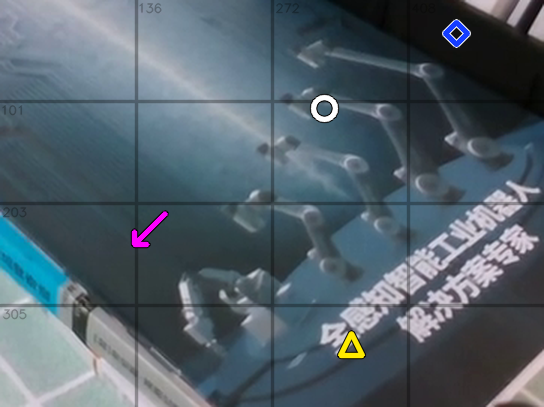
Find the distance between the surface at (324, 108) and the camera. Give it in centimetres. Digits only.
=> 44.9
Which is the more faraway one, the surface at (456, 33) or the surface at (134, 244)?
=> surface at (456, 33)
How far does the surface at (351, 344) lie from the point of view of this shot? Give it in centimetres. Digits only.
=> 34.5
